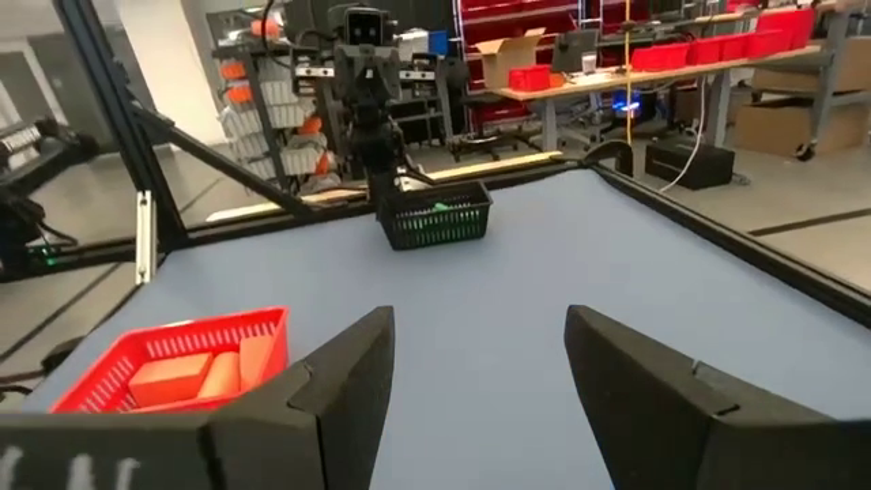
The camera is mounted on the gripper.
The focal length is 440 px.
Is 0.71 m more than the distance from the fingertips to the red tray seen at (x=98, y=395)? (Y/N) Y
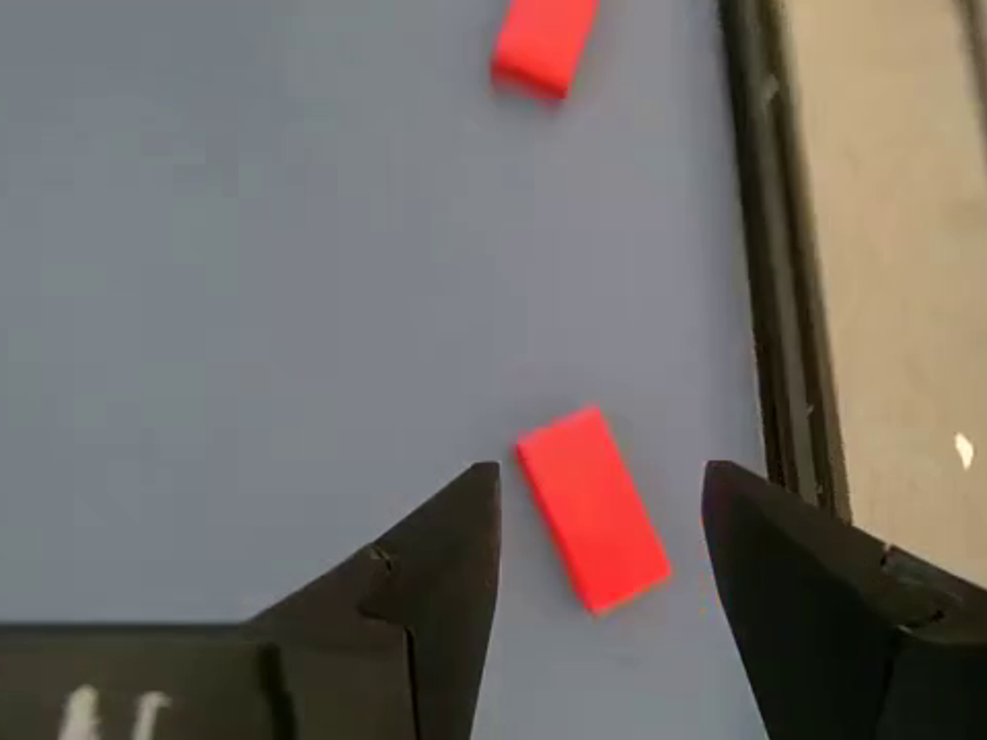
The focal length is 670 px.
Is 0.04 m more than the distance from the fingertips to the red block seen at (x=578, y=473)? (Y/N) N
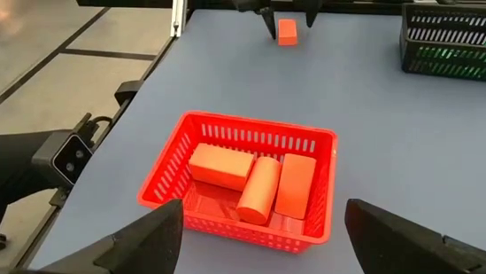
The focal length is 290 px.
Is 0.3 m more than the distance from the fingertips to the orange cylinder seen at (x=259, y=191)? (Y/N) Y
